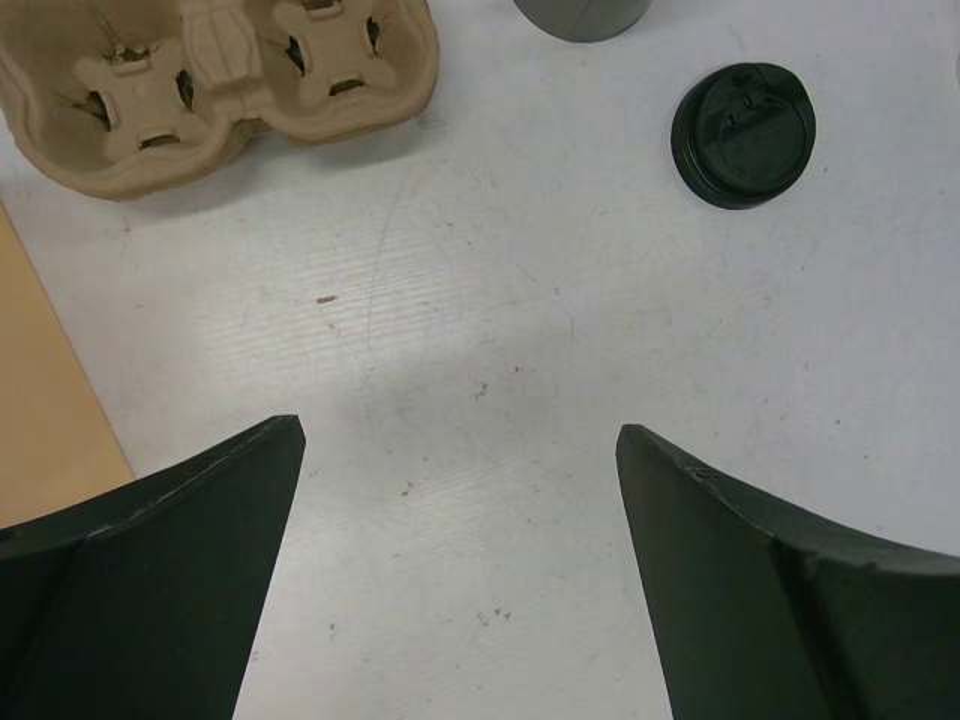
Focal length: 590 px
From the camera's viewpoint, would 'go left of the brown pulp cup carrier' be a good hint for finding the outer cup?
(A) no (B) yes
A
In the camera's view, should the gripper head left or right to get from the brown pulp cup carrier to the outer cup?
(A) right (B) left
A
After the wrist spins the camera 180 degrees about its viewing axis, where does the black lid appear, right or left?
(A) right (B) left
B
